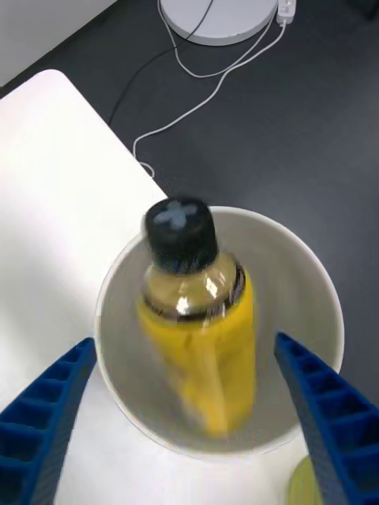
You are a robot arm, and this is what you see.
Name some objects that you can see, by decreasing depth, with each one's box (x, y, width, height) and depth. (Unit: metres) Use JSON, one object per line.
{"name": "white round base", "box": [161, 0, 116, 46], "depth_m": 1.445}
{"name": "white power strip", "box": [276, 0, 20, 25], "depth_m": 1.440}
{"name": "green object", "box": [288, 456, 35, 49], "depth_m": 0.398}
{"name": "white bowl", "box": [95, 207, 249, 250], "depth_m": 0.317}

